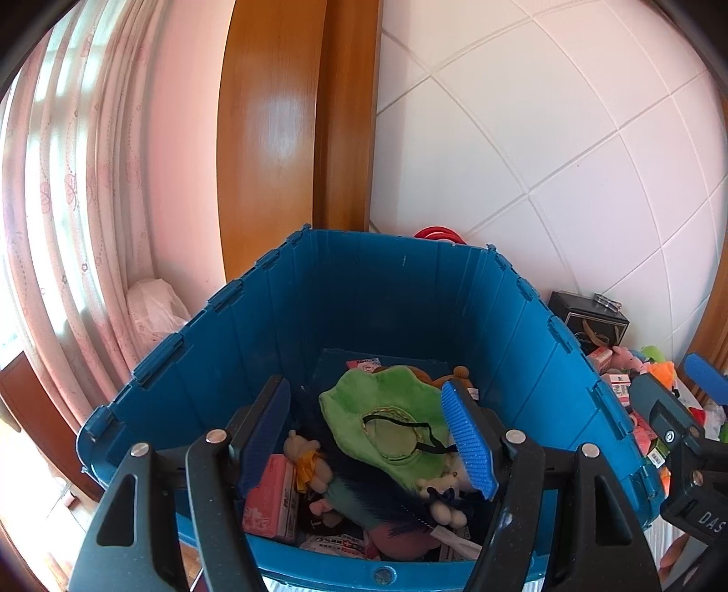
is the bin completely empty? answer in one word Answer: no
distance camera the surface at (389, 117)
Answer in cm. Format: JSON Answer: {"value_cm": 60.9}
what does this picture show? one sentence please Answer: a black two-fingered gripper is held over a big blue bin with soft toys and small boxes inside.
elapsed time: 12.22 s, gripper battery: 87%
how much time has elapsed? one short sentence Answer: 12.22 s have elapsed.
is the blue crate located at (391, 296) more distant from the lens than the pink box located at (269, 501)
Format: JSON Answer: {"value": true}
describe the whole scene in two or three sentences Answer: a large blue plastic bin sits in the middle of a room, holding plush toys, a green fabric item and some boxes, with black gripper fingers reaching in from the bottom. there's a pale curtain by a bright window on the left and a white wall with diagonal lines behind the bin. more colorful toys and boxes are piled on the right, near a black box.
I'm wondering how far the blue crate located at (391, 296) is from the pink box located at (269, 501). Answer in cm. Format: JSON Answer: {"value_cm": 46.6}
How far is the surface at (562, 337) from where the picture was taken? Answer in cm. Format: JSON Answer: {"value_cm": 24.9}
